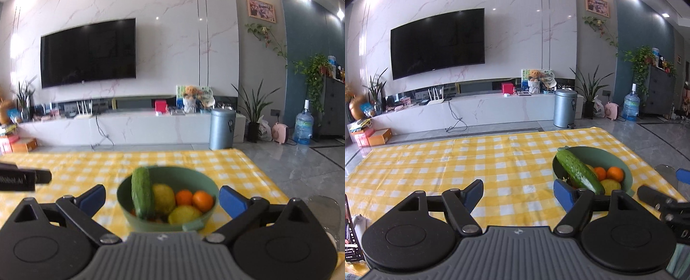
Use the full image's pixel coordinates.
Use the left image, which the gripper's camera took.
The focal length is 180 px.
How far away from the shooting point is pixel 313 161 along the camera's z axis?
1.499 m

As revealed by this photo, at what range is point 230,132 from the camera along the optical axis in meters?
1.688

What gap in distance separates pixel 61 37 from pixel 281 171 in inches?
106.35

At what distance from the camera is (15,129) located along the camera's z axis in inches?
66.29

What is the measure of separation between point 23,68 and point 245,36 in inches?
116.11

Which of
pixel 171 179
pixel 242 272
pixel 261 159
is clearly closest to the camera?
pixel 242 272

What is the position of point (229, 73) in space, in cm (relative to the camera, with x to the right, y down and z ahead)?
(69.2, -79.5, 199.2)

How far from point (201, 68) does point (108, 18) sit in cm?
125.1

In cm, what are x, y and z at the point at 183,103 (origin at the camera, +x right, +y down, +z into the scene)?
(12.8, -41.1, 199.1)

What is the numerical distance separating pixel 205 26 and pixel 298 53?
1.420m

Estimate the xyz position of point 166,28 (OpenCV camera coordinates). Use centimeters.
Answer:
(-4.7, -126.0, 176.4)

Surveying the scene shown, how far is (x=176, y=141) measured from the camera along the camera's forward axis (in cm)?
193.6

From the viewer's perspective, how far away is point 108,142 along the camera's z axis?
1873 millimetres

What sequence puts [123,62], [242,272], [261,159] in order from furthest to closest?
[123,62] > [261,159] > [242,272]

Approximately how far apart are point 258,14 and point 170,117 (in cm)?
185.2

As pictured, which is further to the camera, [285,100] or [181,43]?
[285,100]

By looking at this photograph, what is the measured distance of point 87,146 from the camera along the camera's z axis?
1.840 meters

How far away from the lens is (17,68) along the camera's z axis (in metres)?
1.655

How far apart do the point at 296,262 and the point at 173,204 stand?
0.308m

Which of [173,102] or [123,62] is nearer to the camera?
[123,62]

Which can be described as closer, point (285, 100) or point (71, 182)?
point (71, 182)

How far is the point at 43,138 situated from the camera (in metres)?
1.797

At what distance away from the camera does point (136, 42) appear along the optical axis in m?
1.787
